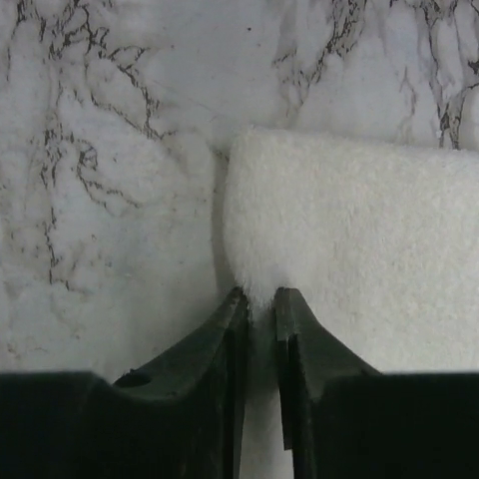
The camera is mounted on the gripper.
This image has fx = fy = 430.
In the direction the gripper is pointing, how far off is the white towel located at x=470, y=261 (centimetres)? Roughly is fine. Approx. 3 centimetres
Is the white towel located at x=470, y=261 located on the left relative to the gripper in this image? Nope
